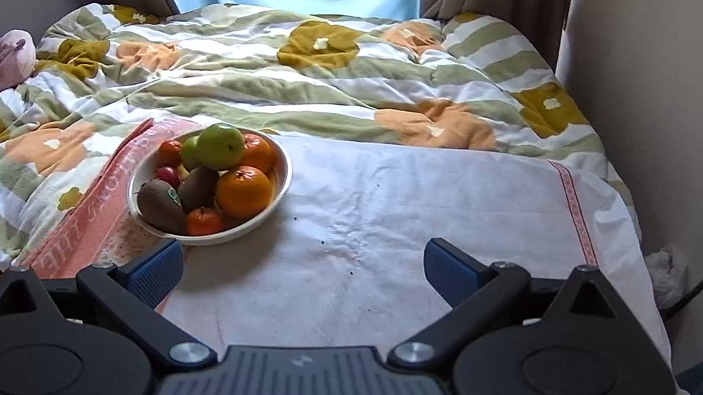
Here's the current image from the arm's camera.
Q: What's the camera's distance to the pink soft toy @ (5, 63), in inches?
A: 35.8
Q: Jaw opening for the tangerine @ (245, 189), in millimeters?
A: 60
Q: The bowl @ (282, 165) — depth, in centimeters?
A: 45.9
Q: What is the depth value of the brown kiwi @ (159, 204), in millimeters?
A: 378
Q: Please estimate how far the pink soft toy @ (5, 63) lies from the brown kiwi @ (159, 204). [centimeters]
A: 98.9
